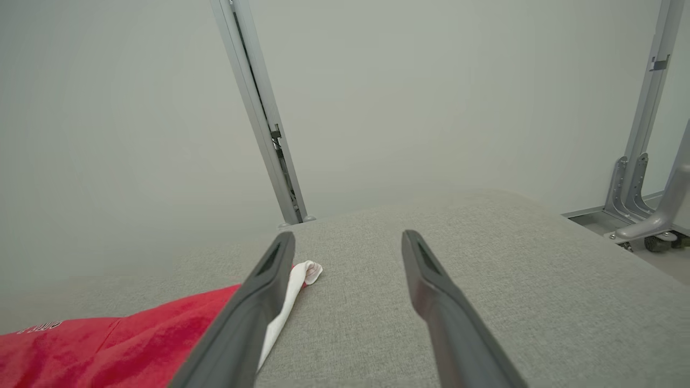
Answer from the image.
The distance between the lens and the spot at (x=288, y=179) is 72.7 centimeters.
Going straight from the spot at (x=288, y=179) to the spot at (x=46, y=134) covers 57.7 centimeters.
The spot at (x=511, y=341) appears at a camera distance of 20.1 centimeters.
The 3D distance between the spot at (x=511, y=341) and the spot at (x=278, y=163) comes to 62.4 centimeters.
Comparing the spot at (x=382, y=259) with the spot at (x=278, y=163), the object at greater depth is the spot at (x=278, y=163).
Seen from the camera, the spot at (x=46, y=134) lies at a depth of 59.6 centimeters.
